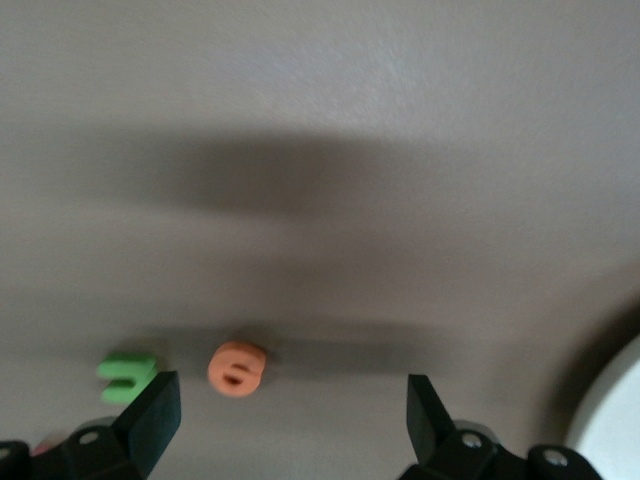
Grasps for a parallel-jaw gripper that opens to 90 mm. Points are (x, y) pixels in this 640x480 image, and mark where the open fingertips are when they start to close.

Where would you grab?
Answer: [[85, 345], [161, 395]]

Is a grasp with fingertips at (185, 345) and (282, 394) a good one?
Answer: Yes

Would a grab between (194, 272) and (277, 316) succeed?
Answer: No

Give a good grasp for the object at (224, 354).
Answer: [[191, 349], [284, 379]]

